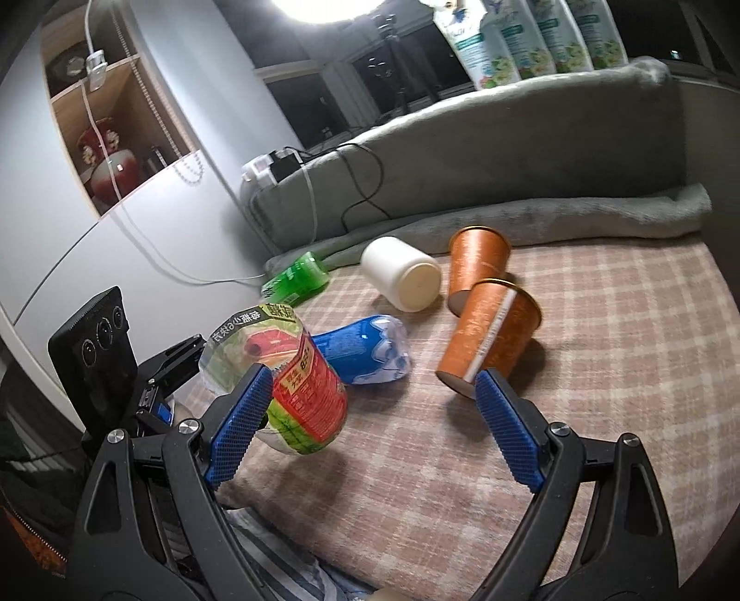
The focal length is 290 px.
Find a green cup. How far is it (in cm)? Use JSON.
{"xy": [296, 277], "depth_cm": 48.1}
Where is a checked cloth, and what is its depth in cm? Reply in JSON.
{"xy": [601, 370], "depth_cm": 16.8}
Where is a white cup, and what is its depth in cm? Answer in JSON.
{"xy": [402, 279], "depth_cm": 30.4}
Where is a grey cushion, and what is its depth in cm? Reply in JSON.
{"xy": [508, 162], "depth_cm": 31.2}
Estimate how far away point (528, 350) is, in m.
0.224
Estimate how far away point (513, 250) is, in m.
0.339
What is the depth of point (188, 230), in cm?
54.1
